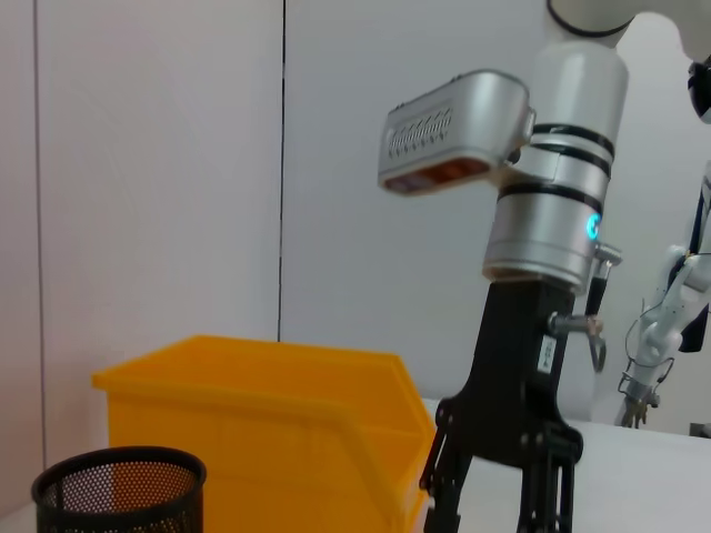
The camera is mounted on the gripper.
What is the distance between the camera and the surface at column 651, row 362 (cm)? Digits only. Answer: 178.6
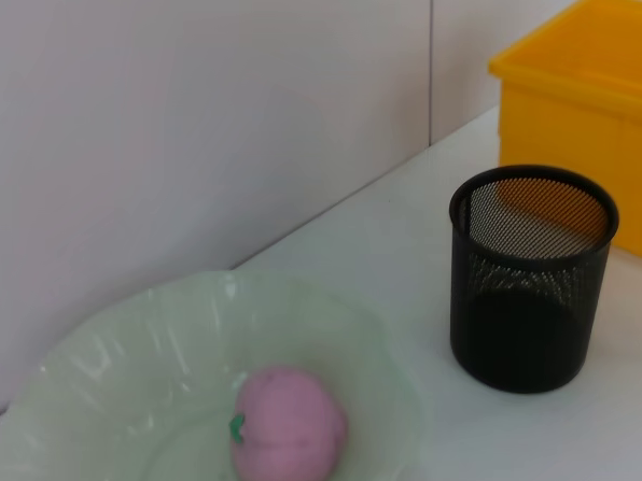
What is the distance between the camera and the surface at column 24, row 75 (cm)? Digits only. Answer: 32.1
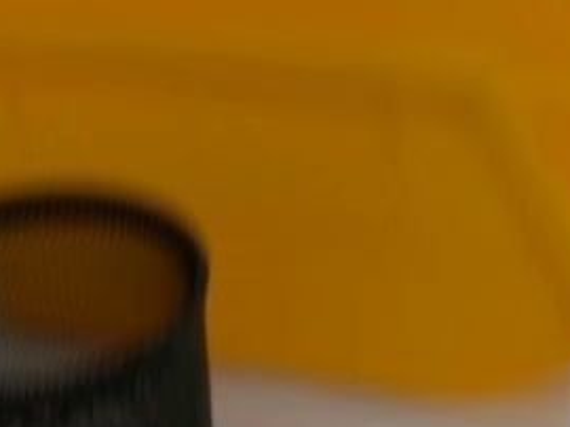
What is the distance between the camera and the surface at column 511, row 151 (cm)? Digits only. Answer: 35.5
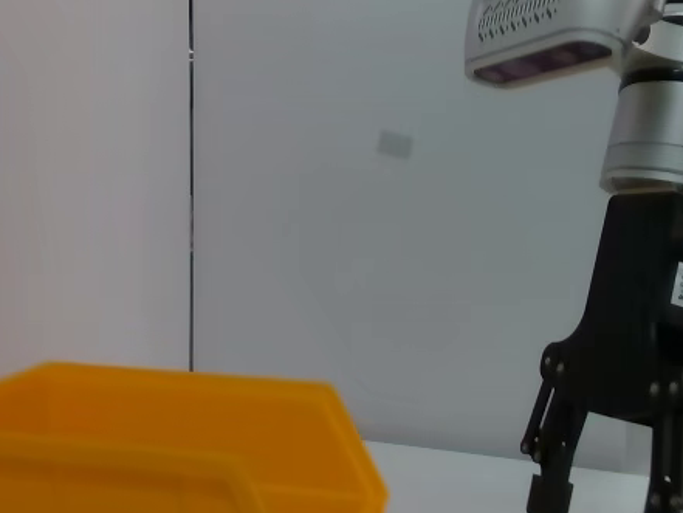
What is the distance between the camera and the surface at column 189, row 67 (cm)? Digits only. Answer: 87.7
